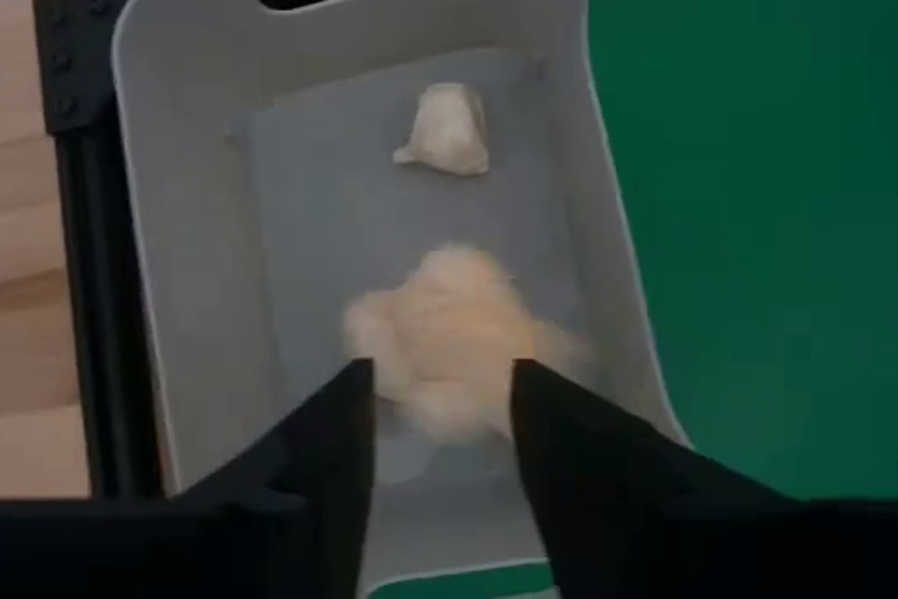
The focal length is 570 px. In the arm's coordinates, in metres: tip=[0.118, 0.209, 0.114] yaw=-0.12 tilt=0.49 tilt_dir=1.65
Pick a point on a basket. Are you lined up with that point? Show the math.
Basket: pixel (185, 180)
Going straight down, the gripper lands at: (455, 377)
Gap right in the picture ≈ -0.093 m
Gap up in the picture ≈ 0.068 m
Picture right, in the arm's axes = (cos(yaw), sin(yaw)) = (cos(-0.12), sin(-0.12)) = (0.993, -0.120)
Picture up, in the arm's axes = (-sin(yaw), cos(yaw)) = (0.120, 0.993)
Move = gap right × picture right + gap up × picture up = -0.093 × (0.993, -0.120) + 0.068 × (0.120, 0.993) = (-0.084, 0.079) m
New position = tip + move = (0.118, 0.209) + (-0.084, 0.079) = (0.034, 0.288) m
Length of the move = √((-0.084)² + 0.079²) = 0.115 m
Lined up (within 0.02 m)? 0.115 ≥ 0.02, so no
